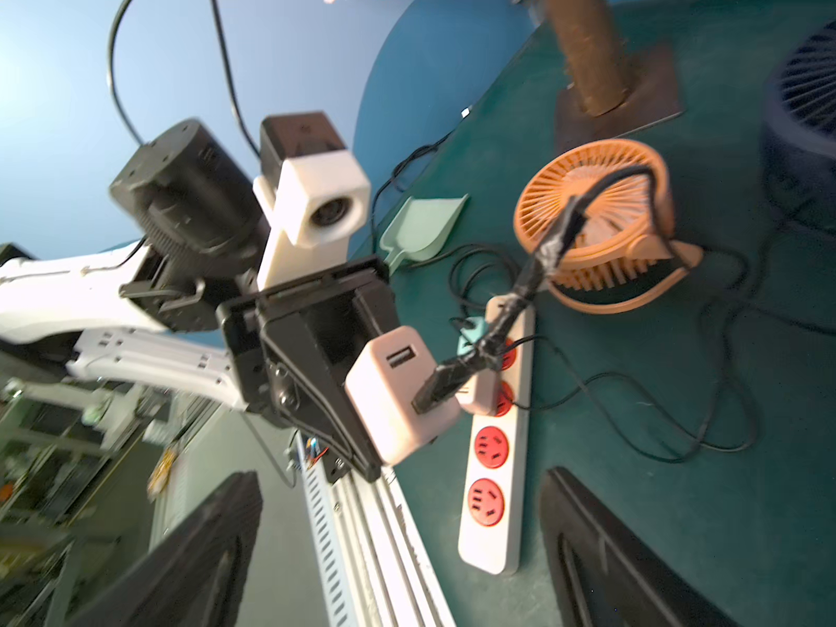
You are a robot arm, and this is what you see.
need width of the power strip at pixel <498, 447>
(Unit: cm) approx. 5.3 centimetres
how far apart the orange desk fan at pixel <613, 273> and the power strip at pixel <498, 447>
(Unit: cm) approx. 18.8 centimetres
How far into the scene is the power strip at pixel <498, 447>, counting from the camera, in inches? approx. 13.4 inches
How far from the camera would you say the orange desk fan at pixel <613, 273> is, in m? approx. 0.326 metres
